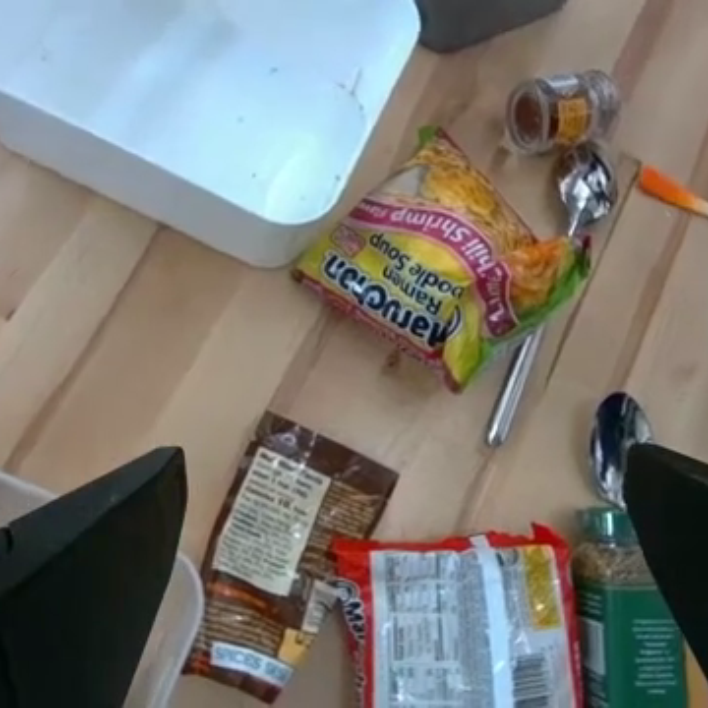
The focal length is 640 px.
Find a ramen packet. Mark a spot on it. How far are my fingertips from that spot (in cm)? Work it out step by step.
Where the fingertips would meet: at (408, 471), depth ~ 11.0 cm
Ramen packet: at (443, 286), depth ~ 29.5 cm
Ahead = object depth - fingertip depth = 29.5 - 11.0 = 18.5 cm
Right of the fingertips ~ 3.3 cm
Down from the fingertips ~ -5.3 cm
Straight-line distance = sqrt(ahead**2 + right**2 + down**2) = sqrt(18.5**2 + 3.3**2 + (-5.3)**2) = 19.5 cm
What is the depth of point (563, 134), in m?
0.368
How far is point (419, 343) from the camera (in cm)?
30.9
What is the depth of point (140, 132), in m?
0.343
